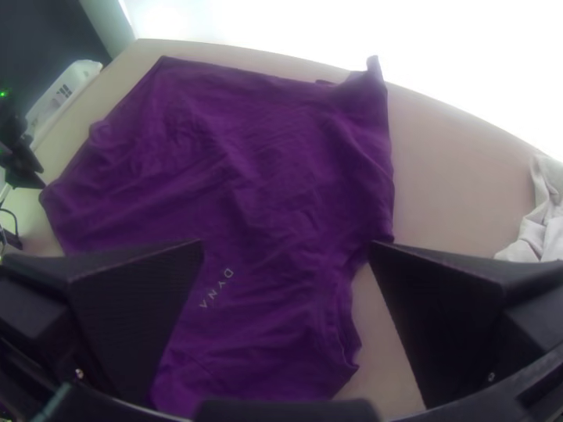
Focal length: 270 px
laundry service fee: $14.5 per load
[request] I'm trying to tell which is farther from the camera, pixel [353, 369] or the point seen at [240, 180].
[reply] point seen at [240, 180]
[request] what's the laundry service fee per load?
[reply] the laundry service fee is $14.5 per load.
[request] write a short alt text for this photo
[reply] a purple garment with small lettering lies spread on a pale table beneath a dark two-fingered gripper.
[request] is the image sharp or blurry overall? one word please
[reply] blurry
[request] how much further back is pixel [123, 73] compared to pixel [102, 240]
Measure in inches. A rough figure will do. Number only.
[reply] 8
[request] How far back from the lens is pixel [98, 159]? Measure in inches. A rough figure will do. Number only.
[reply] 16
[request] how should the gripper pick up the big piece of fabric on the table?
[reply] pinch an edge and lift gently
